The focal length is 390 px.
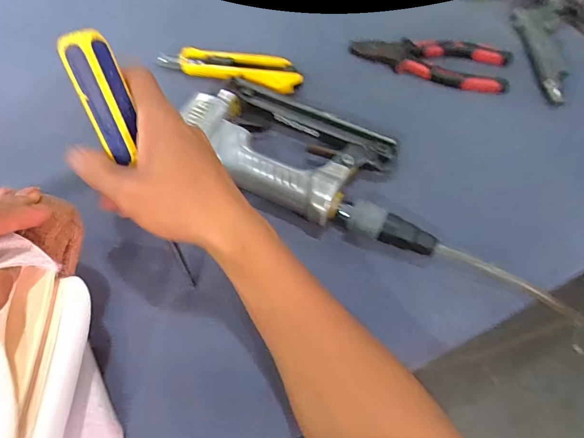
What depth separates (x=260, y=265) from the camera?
9.27 inches

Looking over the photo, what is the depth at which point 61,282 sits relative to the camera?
0.823 feet

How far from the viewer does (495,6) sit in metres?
0.415

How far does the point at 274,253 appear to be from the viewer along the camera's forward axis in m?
0.243

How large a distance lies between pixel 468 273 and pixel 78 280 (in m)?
0.289

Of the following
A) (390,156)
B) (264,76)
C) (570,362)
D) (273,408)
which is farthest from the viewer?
(570,362)

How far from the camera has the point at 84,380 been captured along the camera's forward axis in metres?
0.278

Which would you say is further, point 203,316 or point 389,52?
point 389,52

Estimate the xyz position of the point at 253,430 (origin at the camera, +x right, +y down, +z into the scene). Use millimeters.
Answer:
(-30, 162, 294)

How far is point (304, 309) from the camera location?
237 millimetres

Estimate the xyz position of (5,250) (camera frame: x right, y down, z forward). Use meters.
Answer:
(-0.174, 0.019, 0.227)

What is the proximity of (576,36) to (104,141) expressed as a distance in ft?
1.513

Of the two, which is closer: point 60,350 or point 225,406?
point 60,350

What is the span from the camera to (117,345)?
30.8cm

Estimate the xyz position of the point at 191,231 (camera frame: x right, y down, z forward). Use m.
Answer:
(-0.061, 0.008, 0.229)

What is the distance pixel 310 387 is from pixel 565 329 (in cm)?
99.9

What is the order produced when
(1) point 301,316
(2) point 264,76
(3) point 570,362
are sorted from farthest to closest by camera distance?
(3) point 570,362, (2) point 264,76, (1) point 301,316

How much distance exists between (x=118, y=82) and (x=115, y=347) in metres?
0.205

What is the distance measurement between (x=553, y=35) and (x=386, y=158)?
231mm

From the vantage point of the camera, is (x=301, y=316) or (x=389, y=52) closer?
(x=301, y=316)

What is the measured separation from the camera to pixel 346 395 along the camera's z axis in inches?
9.07

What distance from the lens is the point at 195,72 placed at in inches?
16.24

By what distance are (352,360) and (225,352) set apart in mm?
119
